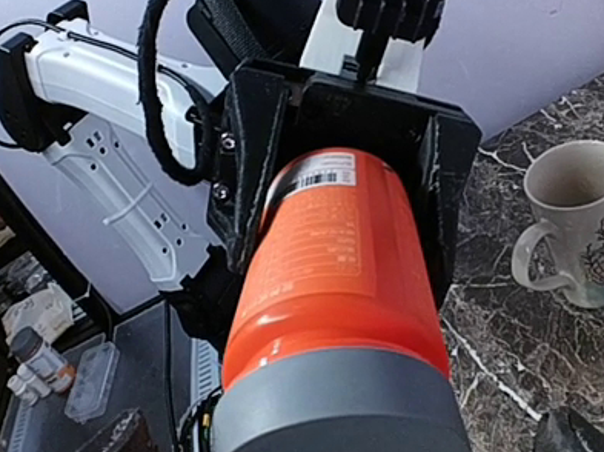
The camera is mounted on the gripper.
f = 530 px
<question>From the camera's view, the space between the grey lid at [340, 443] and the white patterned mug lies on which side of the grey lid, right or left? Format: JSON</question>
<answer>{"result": "right"}</answer>
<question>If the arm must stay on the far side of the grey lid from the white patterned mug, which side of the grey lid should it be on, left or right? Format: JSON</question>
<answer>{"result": "left"}</answer>
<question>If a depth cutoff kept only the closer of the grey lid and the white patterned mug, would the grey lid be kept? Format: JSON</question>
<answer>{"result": "yes"}</answer>
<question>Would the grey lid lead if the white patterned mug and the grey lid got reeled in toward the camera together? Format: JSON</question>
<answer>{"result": "yes"}</answer>
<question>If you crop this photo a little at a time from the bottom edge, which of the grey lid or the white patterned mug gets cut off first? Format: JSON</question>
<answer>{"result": "the grey lid"}</answer>
